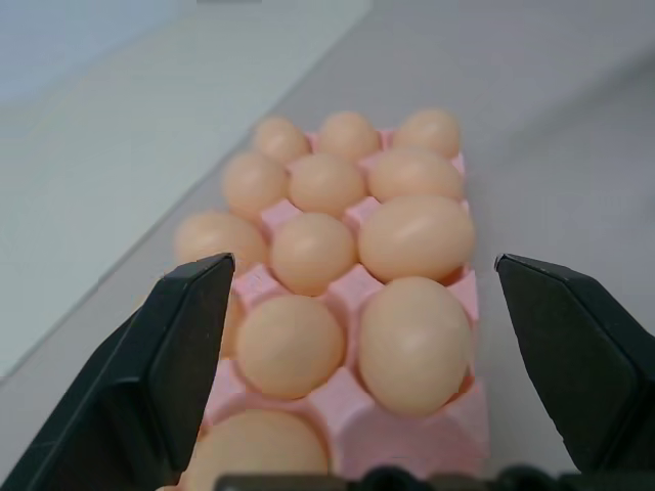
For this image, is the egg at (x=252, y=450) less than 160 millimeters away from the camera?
Yes.
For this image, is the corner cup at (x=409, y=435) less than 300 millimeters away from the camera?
Yes.
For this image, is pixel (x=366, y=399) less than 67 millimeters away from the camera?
No.
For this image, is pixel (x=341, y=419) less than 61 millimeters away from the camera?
No.
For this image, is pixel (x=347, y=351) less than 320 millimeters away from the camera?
Yes.
